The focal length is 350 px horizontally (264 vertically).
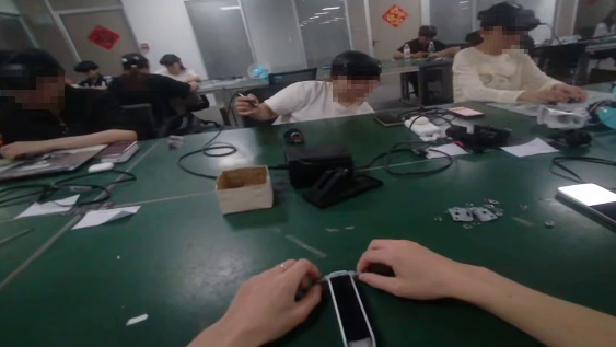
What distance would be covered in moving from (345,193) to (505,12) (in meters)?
1.320

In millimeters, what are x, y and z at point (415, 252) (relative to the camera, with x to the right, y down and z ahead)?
(125, 119, 406)

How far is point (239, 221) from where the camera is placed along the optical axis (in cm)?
67.2

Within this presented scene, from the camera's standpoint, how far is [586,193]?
556 mm

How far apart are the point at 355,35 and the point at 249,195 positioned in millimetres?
5561

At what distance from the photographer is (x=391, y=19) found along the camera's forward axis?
541.7cm

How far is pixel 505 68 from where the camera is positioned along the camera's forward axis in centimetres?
147.1

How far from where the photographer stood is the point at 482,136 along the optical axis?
2.882 ft

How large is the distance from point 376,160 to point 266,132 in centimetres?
57.4

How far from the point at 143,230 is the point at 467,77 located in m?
1.480

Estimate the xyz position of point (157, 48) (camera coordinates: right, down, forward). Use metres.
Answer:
(-2.485, -2.765, 5.711)

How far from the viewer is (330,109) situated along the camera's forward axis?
1.410m

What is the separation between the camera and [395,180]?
0.727 m

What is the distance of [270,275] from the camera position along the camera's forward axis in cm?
41.0

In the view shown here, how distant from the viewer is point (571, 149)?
0.773 meters

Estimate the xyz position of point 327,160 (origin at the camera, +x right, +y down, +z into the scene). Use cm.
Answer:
(4.4, -4.0, 72.7)

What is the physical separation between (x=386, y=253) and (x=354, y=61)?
1.027 meters
